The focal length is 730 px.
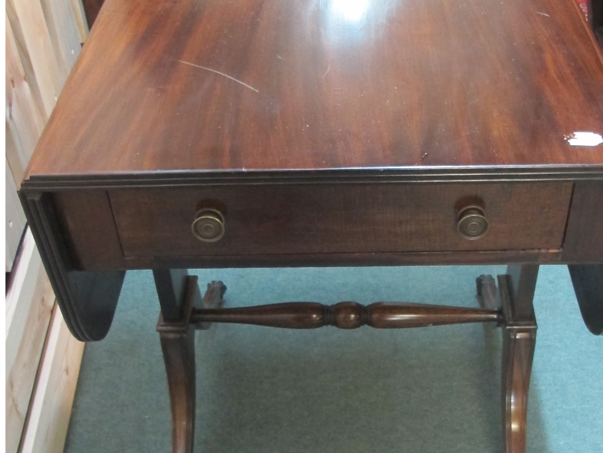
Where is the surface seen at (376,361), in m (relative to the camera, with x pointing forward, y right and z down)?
(1.57, 0.16, 0.29)

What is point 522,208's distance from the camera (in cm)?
85

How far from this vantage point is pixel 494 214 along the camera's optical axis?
85cm

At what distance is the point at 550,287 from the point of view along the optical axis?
5.61ft

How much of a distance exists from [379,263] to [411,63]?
0.90ft

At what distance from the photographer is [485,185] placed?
2.71 feet

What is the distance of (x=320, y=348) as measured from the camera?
1.61 metres

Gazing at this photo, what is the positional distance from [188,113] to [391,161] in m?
0.26

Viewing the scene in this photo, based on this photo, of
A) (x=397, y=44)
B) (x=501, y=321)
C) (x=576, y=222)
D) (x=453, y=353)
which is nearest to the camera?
(x=576, y=222)

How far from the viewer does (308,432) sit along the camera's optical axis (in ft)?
4.73

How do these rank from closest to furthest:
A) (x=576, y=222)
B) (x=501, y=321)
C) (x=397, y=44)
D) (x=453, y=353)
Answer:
(x=576, y=222) < (x=397, y=44) < (x=501, y=321) < (x=453, y=353)

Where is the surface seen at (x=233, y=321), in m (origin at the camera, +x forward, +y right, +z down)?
(1.41, -0.13, 0.18)

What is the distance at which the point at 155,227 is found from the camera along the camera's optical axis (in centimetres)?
89

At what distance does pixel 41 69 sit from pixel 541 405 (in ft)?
3.97

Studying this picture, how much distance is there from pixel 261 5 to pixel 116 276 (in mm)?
471

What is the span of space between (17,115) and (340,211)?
2.42 feet

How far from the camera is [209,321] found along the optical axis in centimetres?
141

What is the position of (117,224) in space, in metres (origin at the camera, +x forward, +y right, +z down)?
(0.89, -0.22, 0.00)

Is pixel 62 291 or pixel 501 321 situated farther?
pixel 501 321

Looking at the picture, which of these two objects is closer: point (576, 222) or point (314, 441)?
point (576, 222)

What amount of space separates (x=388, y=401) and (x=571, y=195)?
774mm

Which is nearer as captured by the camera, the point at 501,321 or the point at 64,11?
the point at 501,321

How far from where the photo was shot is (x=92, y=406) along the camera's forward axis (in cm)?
153
